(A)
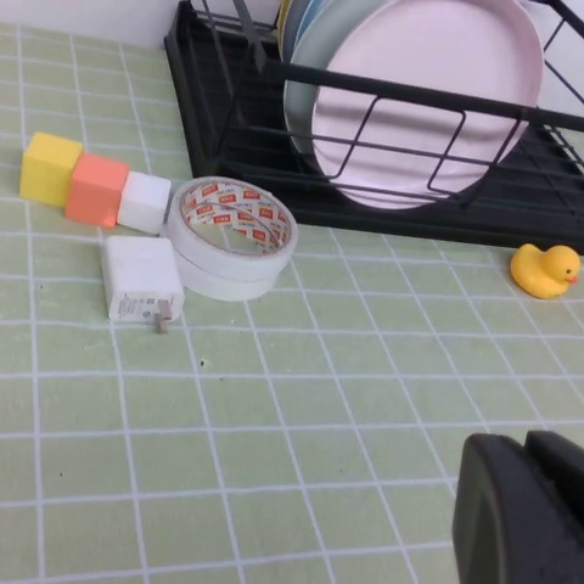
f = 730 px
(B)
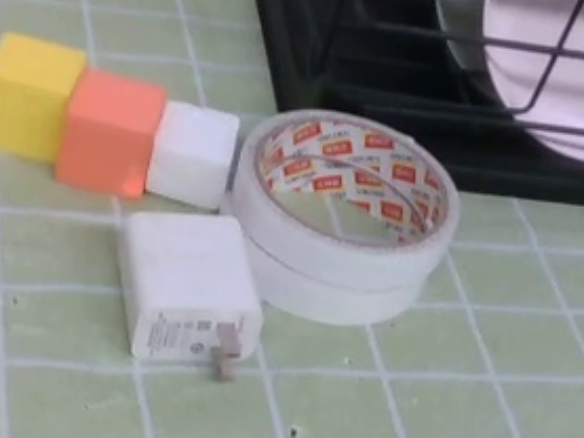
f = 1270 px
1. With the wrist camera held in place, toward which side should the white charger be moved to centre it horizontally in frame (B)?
right
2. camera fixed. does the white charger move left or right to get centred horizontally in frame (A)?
right
